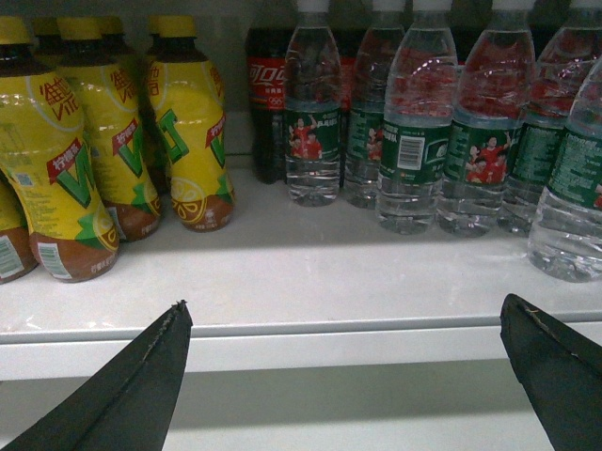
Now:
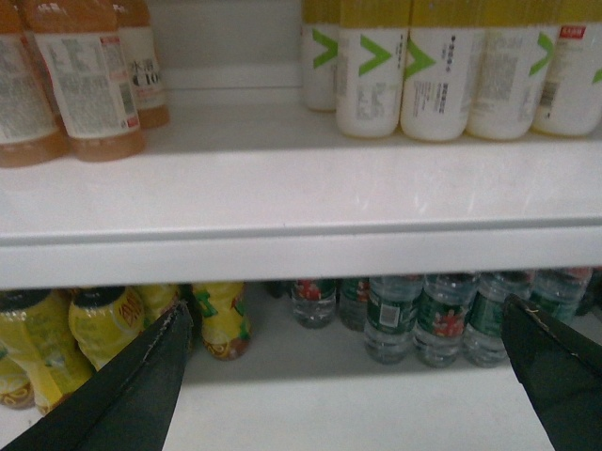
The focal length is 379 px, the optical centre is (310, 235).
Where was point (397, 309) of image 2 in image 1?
[421, 141]
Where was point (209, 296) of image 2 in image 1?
[176, 121]
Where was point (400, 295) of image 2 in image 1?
[425, 117]
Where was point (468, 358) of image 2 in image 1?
[509, 227]
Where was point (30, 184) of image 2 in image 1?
out of view
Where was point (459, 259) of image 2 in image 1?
out of view
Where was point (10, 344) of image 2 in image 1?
out of view
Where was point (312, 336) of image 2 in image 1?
[311, 214]
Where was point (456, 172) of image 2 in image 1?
out of view
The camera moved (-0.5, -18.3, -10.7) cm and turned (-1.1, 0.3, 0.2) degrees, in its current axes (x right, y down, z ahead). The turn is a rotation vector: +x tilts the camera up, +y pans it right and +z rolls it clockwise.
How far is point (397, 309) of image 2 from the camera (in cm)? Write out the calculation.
Same point in image 1: (421, 141)
Lens distortion: small
With the camera's turn undone = (421, 141) rotated by (1.1, -0.3, -0.2) degrees = (419, 133)
Disparity in y = 133 - 309 = -176 px
Pixels from centre = 133 - 235 = -102 px
Depth = (focal length × move down - pixels from centre × move ahead) / disparity = (379 × (-18.3) - (-102) × (-10.7)) / (-176) = (-6935.7 - 1091.4) / (-176) = -8027.1 / (-176) = 45.6 cm
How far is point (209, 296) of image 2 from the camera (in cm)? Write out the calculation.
Same point in image 1: (176, 121)
Lens distortion: small
With the camera's turn undone = (176, 121) rotated by (1.1, -0.3, -0.2) degrees = (173, 113)
Disparity in y = 113 - 296 = -183 px
Pixels from centre = 113 - 235 = -122 px
Depth = (focal length × move down - pixels from centre × move ahead) / disparity = (379 × (-18.3) - (-122) × (-10.7)) / (-183) = (-6935.7 - 1305.4) / (-183) = -8241.1 / (-183) = 45.0 cm
